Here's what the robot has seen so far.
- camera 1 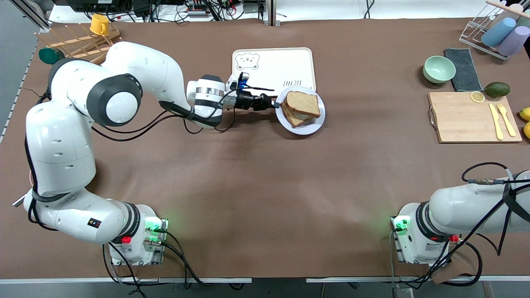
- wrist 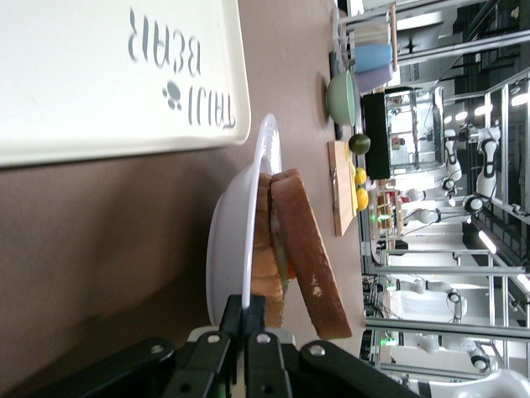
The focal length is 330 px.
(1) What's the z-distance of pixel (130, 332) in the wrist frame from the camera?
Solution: roughly 178 mm
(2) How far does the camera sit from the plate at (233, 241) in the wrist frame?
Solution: roughly 166 mm
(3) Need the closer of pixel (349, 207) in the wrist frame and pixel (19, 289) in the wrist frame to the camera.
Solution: pixel (19, 289) in the wrist frame
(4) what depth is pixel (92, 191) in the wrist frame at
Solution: roughly 161 mm
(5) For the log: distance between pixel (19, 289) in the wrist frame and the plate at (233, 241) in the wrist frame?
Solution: roughly 91 mm
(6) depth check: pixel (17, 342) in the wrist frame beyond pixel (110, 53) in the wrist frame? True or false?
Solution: false
